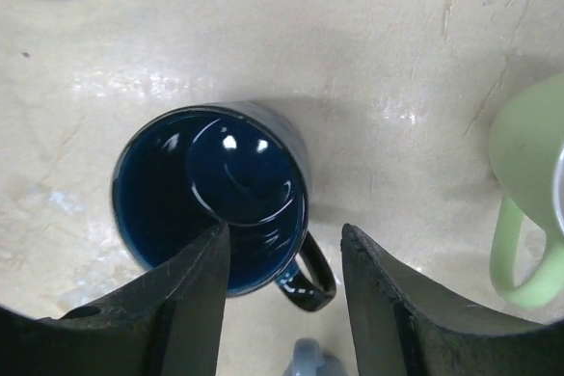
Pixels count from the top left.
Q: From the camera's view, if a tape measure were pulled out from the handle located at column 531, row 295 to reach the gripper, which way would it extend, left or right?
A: left
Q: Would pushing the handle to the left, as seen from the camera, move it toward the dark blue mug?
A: yes
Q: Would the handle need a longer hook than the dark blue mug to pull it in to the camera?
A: no
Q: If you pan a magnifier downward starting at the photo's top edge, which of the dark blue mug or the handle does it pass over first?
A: the dark blue mug
